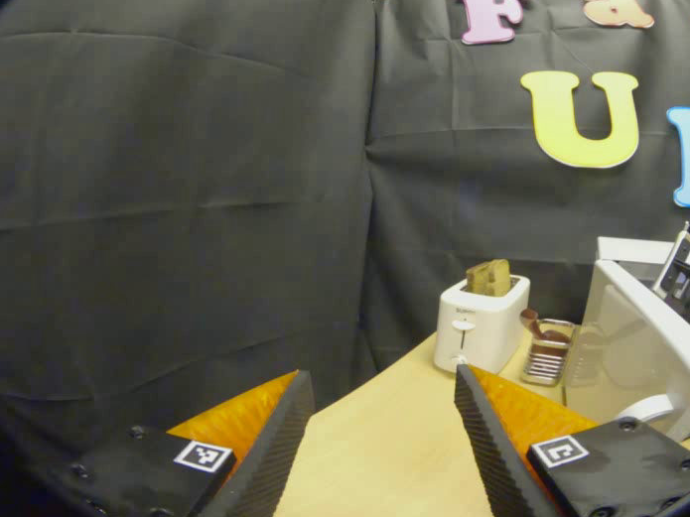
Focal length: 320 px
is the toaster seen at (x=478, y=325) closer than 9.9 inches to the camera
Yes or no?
No
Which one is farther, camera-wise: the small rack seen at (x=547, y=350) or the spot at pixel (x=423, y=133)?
The spot at pixel (x=423, y=133)
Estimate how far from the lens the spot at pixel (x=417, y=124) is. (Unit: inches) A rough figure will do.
35 inches
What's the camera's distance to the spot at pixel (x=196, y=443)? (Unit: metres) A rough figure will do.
0.07 metres
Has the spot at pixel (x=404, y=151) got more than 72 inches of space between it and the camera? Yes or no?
No
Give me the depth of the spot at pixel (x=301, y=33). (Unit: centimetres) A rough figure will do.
70 centimetres
